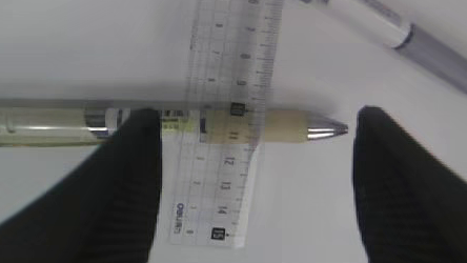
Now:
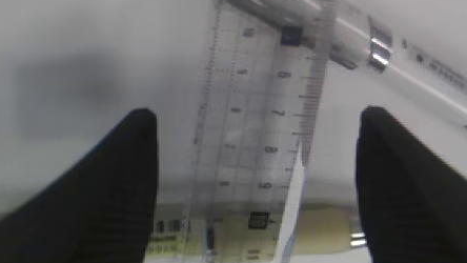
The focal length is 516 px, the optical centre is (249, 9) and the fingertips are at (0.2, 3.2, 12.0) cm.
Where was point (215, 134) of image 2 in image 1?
[204, 42]
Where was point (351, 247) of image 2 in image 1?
[308, 139]
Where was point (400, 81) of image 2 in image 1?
[341, 12]
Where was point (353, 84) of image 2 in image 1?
[308, 14]
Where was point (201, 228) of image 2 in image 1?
[196, 115]
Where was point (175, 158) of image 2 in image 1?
[177, 61]
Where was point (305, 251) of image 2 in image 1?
[273, 139]
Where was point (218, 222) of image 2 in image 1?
[208, 109]
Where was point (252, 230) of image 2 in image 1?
[233, 116]
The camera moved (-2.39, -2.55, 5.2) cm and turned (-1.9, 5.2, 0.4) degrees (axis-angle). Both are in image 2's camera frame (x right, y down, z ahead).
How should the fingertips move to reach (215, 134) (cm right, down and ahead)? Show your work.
In image 1: (204, 42)
Lens distortion: small
With the camera's turn undone = (204, 42) rotated by (1.9, -5.2, -0.4) degrees = (157, 26)
Shift in y = 26 - 134 = -108 px
Pixels from centre = 26 - 9 = 17 px
Depth = (focal length * move down - pixels from centre * move ahead) / shift = (516 * (-2.55) - 17 * 5.2) / (-108) = (-1315.8 - 88.4) / (-108) = -1404.2 / (-108) = 13.0 cm
Right of the camera = (x - centre x) * depth / focal length = (215 - 249) * 13.0 / 516 = -0.9 cm
Down from the camera = (y - centre y) * depth / focal length = (134 - 9) * 13.0 / 516 = 3.1 cm
From the fingertips = (right, down, depth) - fingertips = (-0.9, 3.1, 13.0) - (0.2, 3.2, 12.0) = (-1.1, -0.1, 1.0) cm
Would closing now pinch that exact spot? maybe
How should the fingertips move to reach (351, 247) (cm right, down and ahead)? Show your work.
In image 1: (308, 139)
Lens distortion: small
With the camera's turn undone = (308, 139) rotated by (1.9, -5.2, -0.4) degrees = (261, 120)
Shift in y = 120 - 247 = -127 px
Pixels from centre = 120 - 9 = 111 px
Depth = (focal length * move down - pixels from centre * move ahead) / shift = (516 * (-2.55) - 111 * 5.2) / (-127) = (-1315.8 - 577.2) / (-127) = -1893 / (-127) = 14.9 cm
Right of the camera = (x - centre x) * depth / focal length = (351 - 249) * 14.9 / 516 = 2.9 cm
Down from the camera = (y - centre y) * depth / focal length = (247 - 9) * 14.9 / 516 = 6.9 cm
From the fingertips = (right, down, depth) - fingertips = (2.9, 6.9, 14.9) - (0.2, 3.2, 12.0) = (2.7, 3.7, 2.9) cm
Would closing now pinch that exact spot? no
